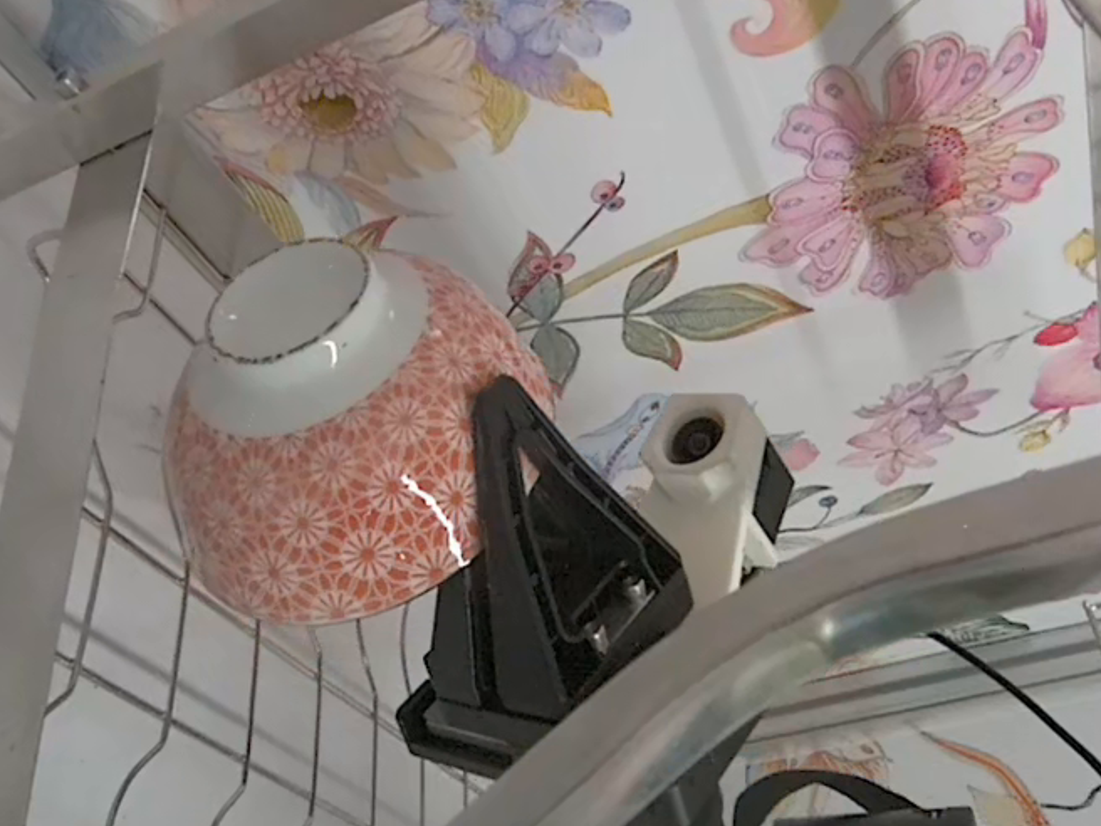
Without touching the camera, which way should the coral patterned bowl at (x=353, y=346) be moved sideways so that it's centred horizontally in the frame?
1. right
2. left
1. right
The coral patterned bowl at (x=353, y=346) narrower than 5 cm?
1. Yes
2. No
2. No
